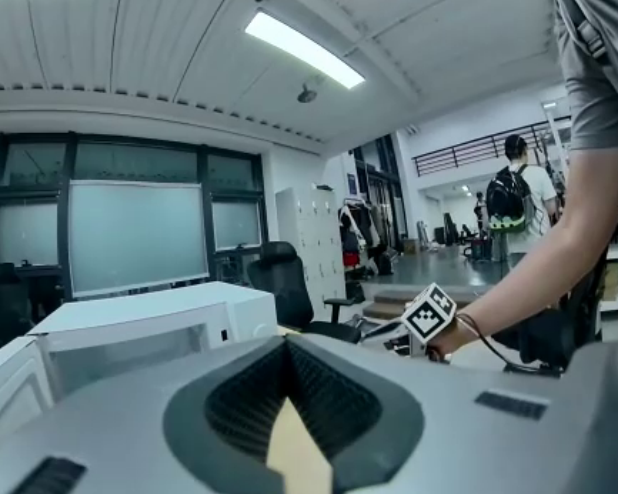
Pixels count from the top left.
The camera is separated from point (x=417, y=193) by 5.29 m.
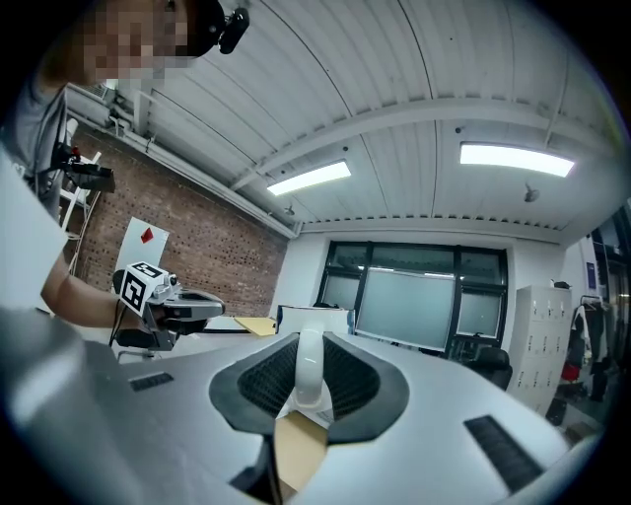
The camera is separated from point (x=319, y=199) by 2.63 m.
